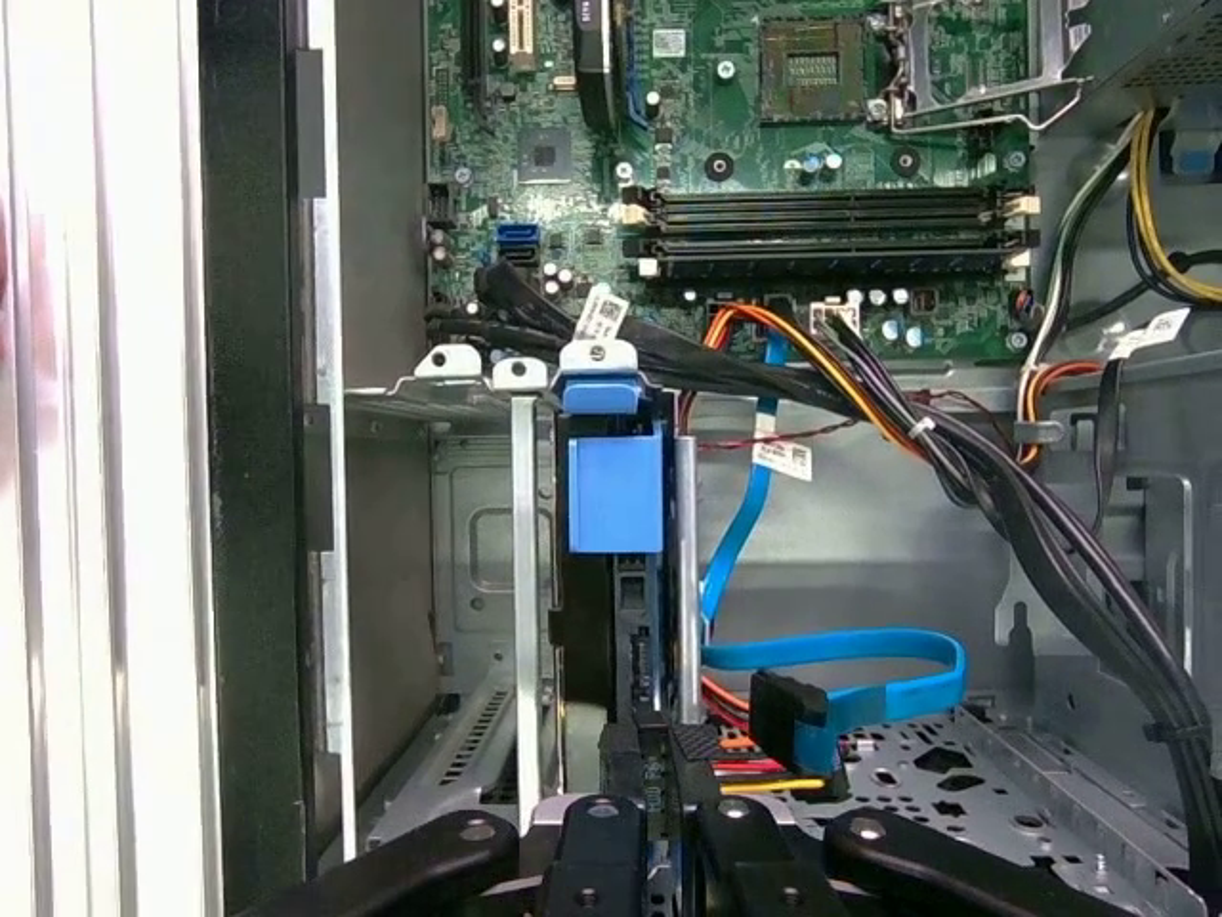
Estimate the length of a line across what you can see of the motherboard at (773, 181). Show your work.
Actual size ≈ 24.3 cm
Endpoints: (430, 181), (1030, 181)
Apparent size = 1030 - 430 = 600 px
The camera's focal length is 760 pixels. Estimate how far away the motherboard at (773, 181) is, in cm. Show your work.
Distance = focal length * actual size / apparent size = 760 * 24.3 / 600 = 30.8 cm
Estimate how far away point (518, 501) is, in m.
0.176
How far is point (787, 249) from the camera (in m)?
0.293
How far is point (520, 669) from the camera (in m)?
0.177
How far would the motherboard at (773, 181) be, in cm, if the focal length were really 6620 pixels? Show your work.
Distance = focal length * actual size / apparent size = 6620 * 24.3 / 600 = 268.1 cm
